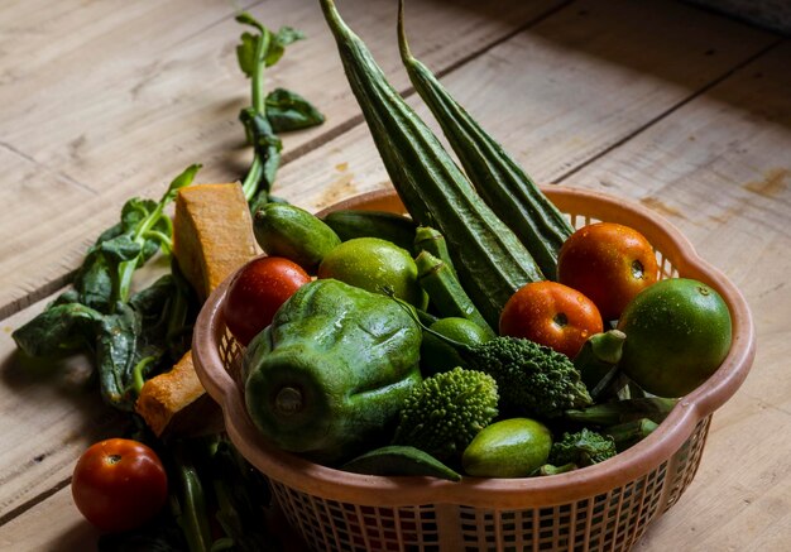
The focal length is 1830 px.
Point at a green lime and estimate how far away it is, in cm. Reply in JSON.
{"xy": [675, 336], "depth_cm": 103.1}
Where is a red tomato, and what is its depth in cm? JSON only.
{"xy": [551, 316], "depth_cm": 107.1}
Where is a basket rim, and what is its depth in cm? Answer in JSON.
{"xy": [488, 488], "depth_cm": 98.0}
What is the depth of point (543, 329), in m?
1.067
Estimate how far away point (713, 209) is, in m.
1.425
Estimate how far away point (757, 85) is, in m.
1.584
